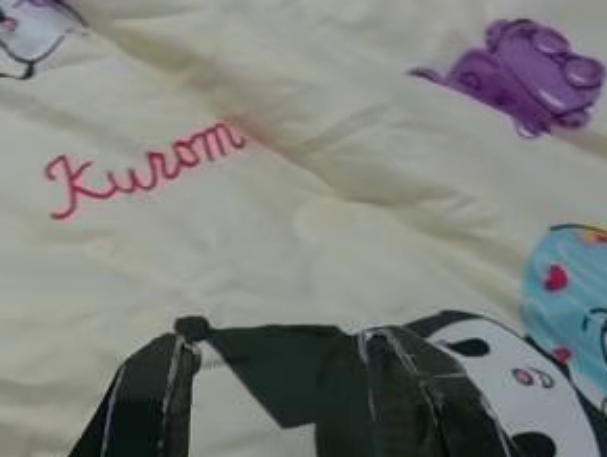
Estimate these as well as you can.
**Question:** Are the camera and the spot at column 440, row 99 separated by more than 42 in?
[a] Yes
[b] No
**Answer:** b

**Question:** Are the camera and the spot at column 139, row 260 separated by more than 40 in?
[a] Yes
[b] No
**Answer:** b

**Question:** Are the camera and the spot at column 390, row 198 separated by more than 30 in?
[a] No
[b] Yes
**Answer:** a

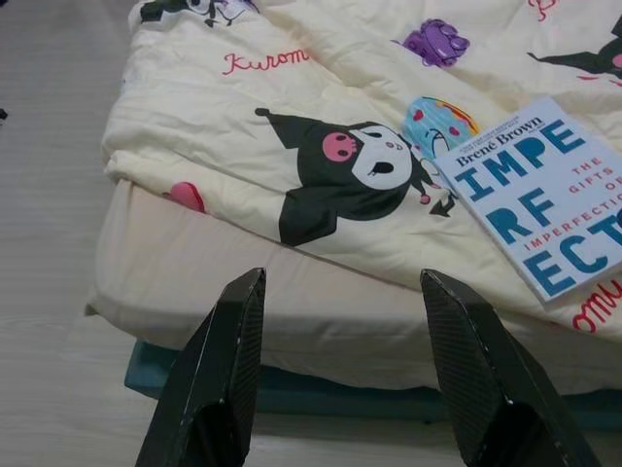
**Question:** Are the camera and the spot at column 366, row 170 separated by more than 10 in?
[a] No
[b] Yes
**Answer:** b

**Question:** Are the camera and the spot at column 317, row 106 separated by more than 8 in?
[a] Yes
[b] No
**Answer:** a

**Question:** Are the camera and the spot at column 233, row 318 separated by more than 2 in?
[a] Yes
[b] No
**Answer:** a

